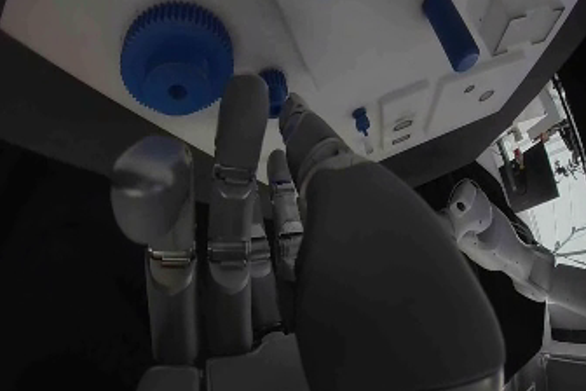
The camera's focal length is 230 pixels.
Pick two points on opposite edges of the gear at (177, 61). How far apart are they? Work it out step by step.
True span: about 5.1 cm
Edge pixels: (177, 2), (177, 116)
Span in pixels = 116 - 2 = 114 px
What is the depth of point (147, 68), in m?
0.09
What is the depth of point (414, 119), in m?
0.26
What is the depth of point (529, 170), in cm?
128.8
